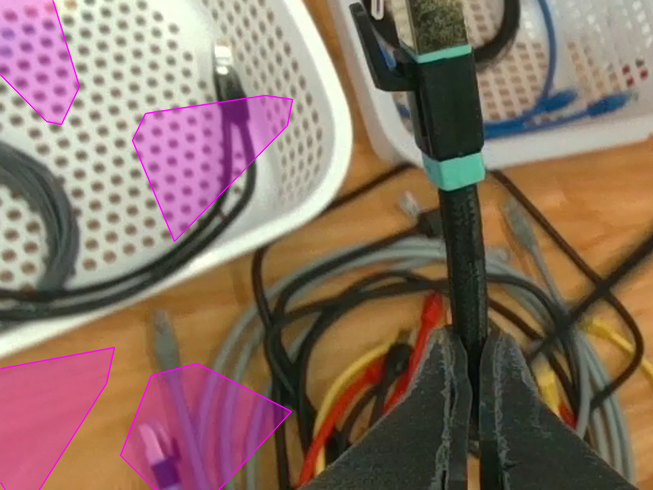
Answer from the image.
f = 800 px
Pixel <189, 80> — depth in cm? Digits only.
55.5
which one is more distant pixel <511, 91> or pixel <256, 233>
pixel <511, 91>
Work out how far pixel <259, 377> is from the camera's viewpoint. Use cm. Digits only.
50.2
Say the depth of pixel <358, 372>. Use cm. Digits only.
49.1
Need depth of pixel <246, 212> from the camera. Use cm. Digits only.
53.8
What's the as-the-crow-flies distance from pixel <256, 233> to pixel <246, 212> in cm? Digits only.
8.9
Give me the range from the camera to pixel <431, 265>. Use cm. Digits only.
55.6
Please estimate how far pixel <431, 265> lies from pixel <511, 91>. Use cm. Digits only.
17.8
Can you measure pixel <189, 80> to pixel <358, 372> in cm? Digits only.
22.3
